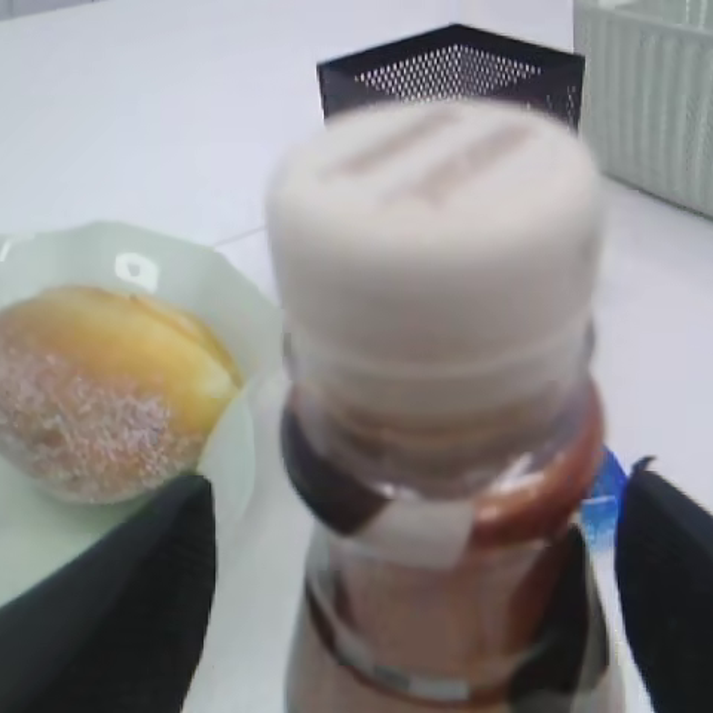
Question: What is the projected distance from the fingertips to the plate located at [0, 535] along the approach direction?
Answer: 0.101 m

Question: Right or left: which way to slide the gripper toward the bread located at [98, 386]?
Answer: left

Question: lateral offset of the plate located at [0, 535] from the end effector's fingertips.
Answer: left: 0.135 m

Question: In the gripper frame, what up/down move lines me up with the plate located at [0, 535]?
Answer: down: 0.077 m

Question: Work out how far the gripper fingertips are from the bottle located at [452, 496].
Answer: 0.050 m

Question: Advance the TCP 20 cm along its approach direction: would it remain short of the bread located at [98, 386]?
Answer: no

